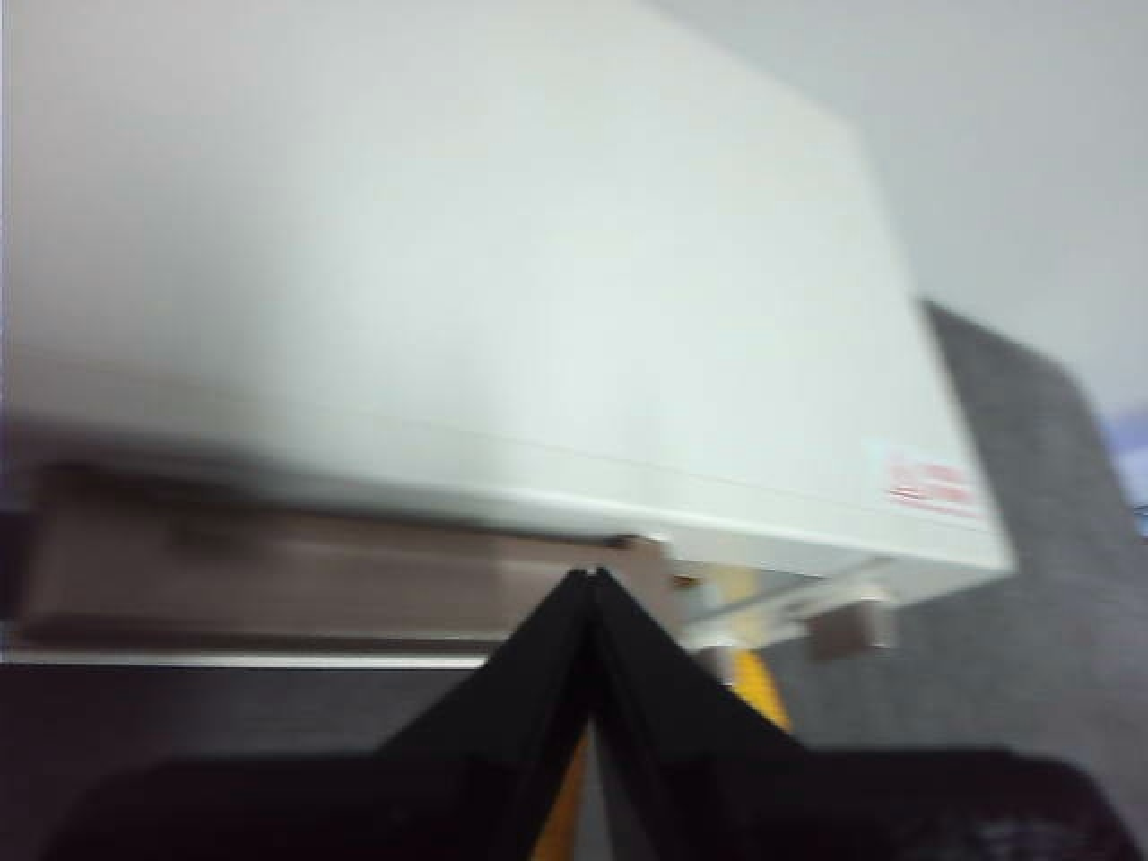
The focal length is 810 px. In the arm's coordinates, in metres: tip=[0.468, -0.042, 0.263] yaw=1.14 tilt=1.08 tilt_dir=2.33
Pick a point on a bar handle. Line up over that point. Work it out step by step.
Bar handle: pixel (325, 574)
Where the gripper would land: (479, 688)
Gap right in the picture ~ -0.028 m
Gap up in the picture ~ 0.019 m
Picture right, in the arm's axes = (cos(yaw), sin(yaw)) = (cos(1.14), sin(1.14)) = (0.418, 0.909)
Picture up, in the arm's axes = (-sin(yaw), cos(yaw)) = (-0.909, 0.418)
Move = gap right * picture right + gap up * picture up = -0.028 * (0.418, 0.909) + 0.019 * (-0.909, 0.418) = (-0.029, -0.018) m
Target = tip + move = (0.468, -0.042) + (-0.029, -0.018) = (0.439, -0.060) m
Length of the move = sqrt((-0.029)**2 + (-0.018)**2) = 0.034 m
Lined up already (within 0.02 m)? 0.034 >= 0.02, so no
